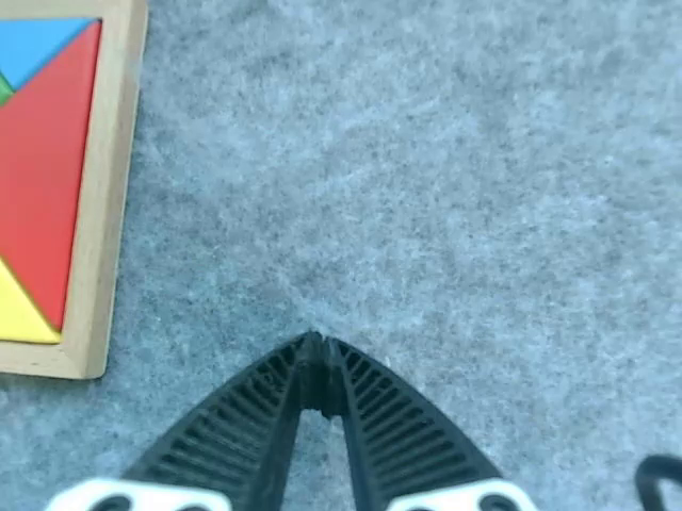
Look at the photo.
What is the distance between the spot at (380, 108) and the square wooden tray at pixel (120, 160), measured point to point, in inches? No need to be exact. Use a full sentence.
The Euclidean distance from the spot at (380, 108) to the square wooden tray at pixel (120, 160) measures 3 in.
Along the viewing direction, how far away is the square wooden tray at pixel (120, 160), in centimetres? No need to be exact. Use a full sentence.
The square wooden tray at pixel (120, 160) is at a depth of 15 cm.
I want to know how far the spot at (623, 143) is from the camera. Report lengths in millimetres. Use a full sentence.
From the viewpoint of this photo, the spot at (623, 143) is 136 mm away.
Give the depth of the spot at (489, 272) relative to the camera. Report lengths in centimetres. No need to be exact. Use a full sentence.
The z-distance from the camera to the spot at (489, 272) is 14 cm.
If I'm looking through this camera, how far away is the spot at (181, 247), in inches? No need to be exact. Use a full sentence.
The spot at (181, 247) has a depth from the camera of 6 in.
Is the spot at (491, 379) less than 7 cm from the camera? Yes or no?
No
